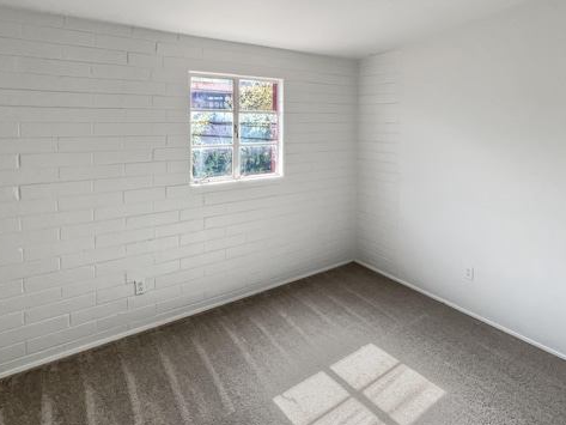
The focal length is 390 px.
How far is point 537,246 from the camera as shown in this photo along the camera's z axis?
2936 mm

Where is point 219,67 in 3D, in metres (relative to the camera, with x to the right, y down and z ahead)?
(-0.56, -1.28, 3.48)

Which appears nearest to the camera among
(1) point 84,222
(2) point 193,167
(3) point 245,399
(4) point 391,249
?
(3) point 245,399

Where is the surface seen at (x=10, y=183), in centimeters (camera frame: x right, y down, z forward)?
(-179, -19, 260)

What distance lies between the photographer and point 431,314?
11.5 feet

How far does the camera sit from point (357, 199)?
4.72m

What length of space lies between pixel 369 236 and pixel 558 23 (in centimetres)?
265

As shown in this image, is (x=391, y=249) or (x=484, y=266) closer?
(x=484, y=266)

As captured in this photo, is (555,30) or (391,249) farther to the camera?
(391,249)

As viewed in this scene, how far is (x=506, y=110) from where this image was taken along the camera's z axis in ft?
10.0

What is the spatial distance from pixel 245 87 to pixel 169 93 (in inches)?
33.3

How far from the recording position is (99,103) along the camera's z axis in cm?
290

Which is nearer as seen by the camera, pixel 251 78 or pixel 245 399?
pixel 245 399

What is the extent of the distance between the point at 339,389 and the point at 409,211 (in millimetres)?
2129

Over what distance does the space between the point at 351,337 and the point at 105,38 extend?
2950 millimetres

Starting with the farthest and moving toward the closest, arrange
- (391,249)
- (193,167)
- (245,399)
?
(391,249)
(193,167)
(245,399)

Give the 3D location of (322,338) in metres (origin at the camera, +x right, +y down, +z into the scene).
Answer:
(0.32, 1.03, 3.16)

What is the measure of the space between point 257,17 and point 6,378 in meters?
3.04

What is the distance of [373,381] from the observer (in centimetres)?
261

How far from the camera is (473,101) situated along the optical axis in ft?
10.9

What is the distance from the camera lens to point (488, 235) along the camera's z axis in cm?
329

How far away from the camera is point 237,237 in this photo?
379cm

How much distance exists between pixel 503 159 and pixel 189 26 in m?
2.68
